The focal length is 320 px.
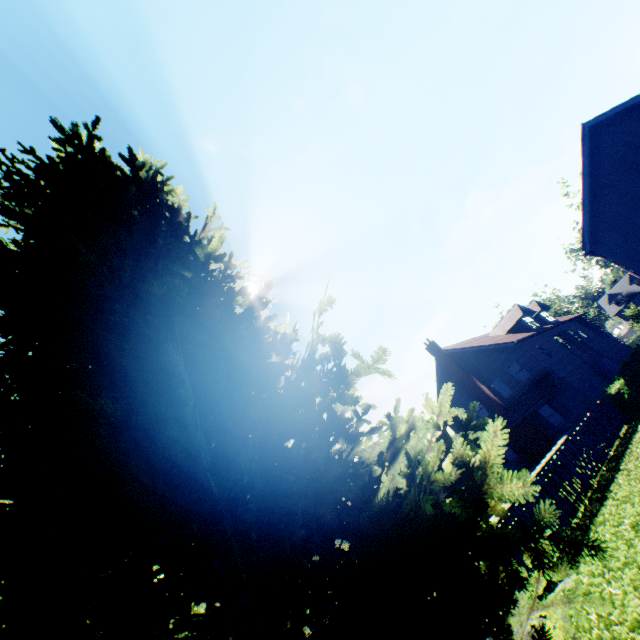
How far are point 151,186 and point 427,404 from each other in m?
4.80

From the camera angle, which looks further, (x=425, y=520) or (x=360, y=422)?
(x=360, y=422)

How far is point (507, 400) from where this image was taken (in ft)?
85.5

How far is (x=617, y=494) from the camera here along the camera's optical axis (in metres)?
8.55

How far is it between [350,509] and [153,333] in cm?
244

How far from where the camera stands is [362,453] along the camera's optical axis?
3205 mm

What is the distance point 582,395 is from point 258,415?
1055 inches

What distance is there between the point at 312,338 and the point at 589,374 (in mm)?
31949

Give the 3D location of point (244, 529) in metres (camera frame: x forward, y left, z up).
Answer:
(1.99, 0.47, -1.30)

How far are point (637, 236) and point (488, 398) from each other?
48.9 feet

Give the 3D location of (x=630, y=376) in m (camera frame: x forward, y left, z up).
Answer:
(17.38, -16.86, -3.07)

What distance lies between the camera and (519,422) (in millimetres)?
24984

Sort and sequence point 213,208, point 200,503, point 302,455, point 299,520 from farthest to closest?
point 213,208 → point 302,455 → point 299,520 → point 200,503

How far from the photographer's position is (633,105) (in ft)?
53.7

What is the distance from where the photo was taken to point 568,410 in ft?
75.2

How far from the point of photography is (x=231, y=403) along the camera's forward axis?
310 centimetres

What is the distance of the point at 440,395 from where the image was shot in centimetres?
331

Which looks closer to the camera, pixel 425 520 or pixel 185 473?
pixel 425 520

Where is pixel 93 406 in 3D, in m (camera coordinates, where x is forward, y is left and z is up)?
(2.46, 1.74, -0.66)

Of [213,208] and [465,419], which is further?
[213,208]

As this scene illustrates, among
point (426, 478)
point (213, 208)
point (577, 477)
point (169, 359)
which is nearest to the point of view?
point (169, 359)

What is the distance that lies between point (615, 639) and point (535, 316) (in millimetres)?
34540

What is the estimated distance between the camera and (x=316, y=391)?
2.19m
